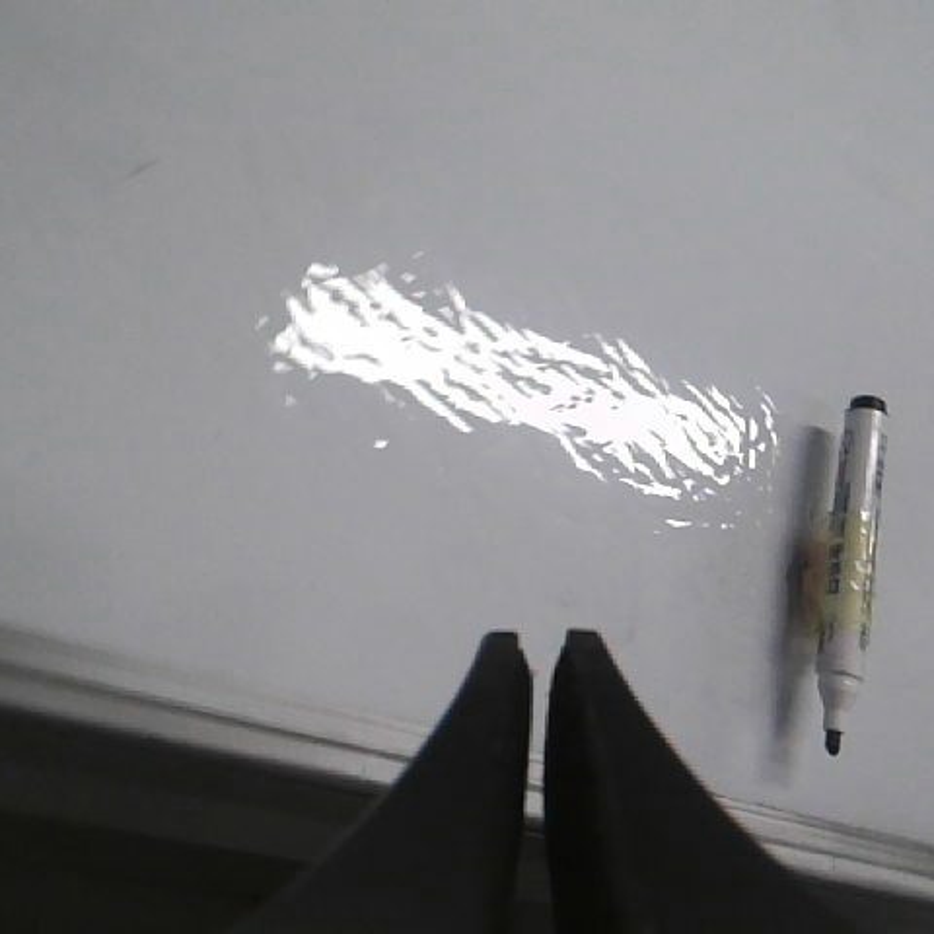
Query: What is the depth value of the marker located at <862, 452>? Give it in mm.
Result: 351 mm
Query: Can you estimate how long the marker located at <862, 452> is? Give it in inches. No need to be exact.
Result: 5 in
